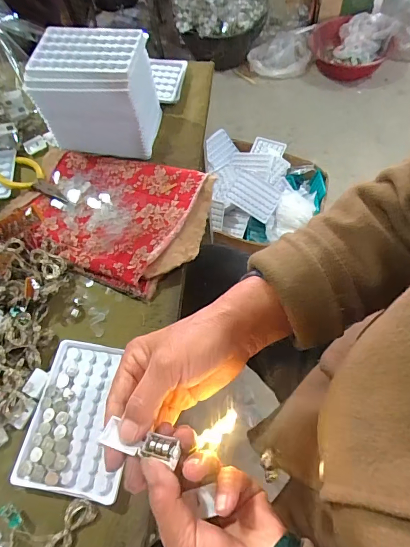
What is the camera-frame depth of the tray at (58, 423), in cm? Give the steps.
Edge pixels: (66, 340), (66, 496)
Actual size across the view ≈ 14.3 cm
Size in pixels = 496 - 340 = 156 px
Focal length ≈ 370 px
Depth = focal length × actual size / size in pixels = 370 × 14.3 / 156 = 33.9 cm
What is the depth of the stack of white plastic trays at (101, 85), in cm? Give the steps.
Edge pixels: (26, 91), (156, 91)
Actual size across the view ≈ 16.6 cm
Size in pixels = 156 - 26 = 130 px
Depth = focal length × actual size / size in pixels = 370 × 16.6 / 130 = 47.2 cm
